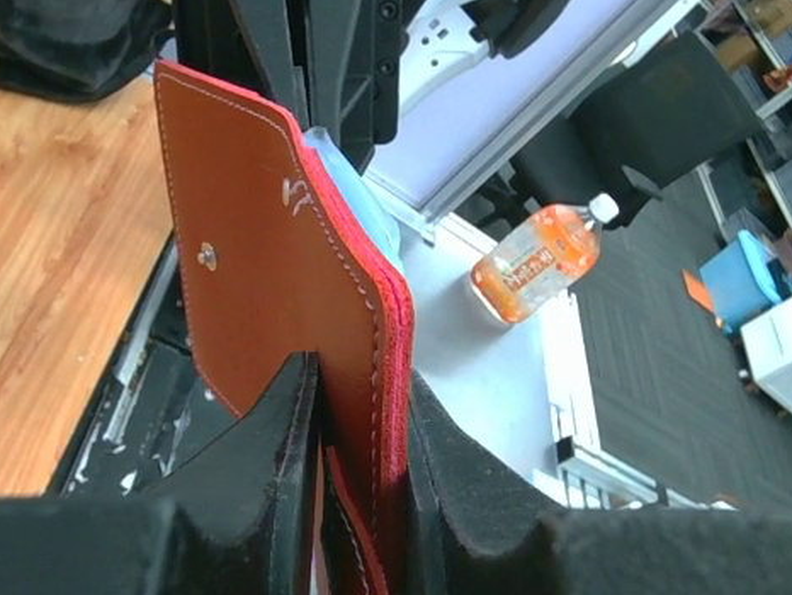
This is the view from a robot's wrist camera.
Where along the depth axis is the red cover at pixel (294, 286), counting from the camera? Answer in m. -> Approx. 0.146 m.
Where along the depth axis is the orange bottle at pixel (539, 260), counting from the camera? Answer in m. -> Approx. 0.892 m.
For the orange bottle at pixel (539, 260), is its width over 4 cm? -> Yes.
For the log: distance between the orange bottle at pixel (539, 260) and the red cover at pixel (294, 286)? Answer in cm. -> Approx. 78.0 cm.
